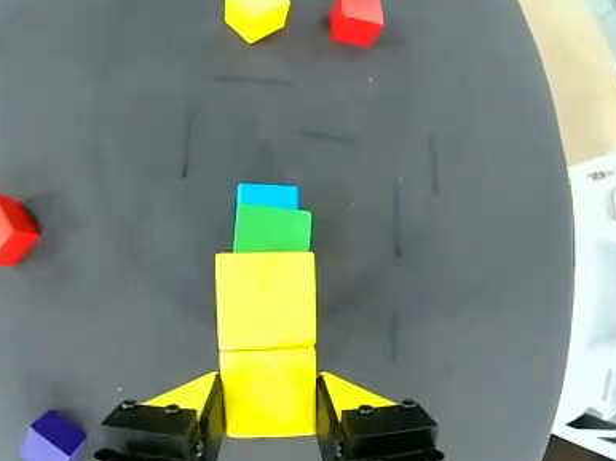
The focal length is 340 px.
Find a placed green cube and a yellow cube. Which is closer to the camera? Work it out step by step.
Placed green cube: at (265, 230), depth: about 13.3 cm
Yellow cube: at (265, 291), depth: about 9.9 cm
Depths: 9.9 < 13.3
Answer: yellow cube
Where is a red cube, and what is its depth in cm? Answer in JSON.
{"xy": [358, 19], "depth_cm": 17.9}
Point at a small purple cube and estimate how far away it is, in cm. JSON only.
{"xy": [53, 441], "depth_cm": 13.8}
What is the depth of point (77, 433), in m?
0.161
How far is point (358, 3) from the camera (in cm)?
17.7
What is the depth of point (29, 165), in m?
0.169
